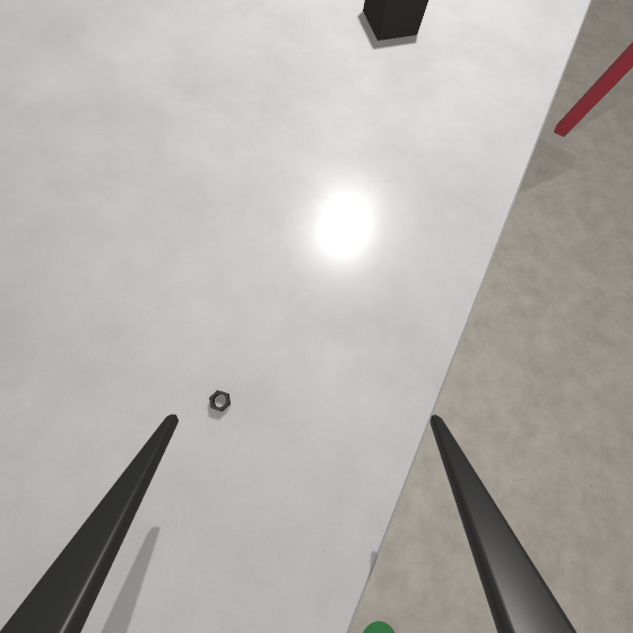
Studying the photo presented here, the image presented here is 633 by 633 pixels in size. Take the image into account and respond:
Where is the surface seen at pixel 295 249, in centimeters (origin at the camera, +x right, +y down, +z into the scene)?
(-1.3, -4.2, 20.7)

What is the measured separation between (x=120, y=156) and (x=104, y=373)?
0.142m

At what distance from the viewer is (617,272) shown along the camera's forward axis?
114.5 cm

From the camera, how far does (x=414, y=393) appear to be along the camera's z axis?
0.610 ft

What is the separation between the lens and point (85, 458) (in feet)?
0.537

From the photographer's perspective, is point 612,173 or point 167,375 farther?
point 612,173

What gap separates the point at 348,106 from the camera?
0.244 meters

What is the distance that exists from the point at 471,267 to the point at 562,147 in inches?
60.02

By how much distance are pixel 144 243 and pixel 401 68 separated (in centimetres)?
23.8

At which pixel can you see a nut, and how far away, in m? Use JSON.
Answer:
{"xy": [214, 397], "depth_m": 0.173}

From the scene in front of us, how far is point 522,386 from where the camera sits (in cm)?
100.0

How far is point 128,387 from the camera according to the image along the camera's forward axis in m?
0.175

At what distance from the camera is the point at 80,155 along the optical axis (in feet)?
0.702

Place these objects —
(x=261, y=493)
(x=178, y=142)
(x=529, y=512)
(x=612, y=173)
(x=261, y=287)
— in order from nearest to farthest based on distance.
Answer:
(x=261, y=493)
(x=261, y=287)
(x=178, y=142)
(x=529, y=512)
(x=612, y=173)

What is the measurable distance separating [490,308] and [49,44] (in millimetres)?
1135

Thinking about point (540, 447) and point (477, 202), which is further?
point (540, 447)

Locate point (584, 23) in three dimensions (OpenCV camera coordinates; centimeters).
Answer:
(125.1, -136.6, 153.0)

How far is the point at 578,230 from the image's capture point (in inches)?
46.64
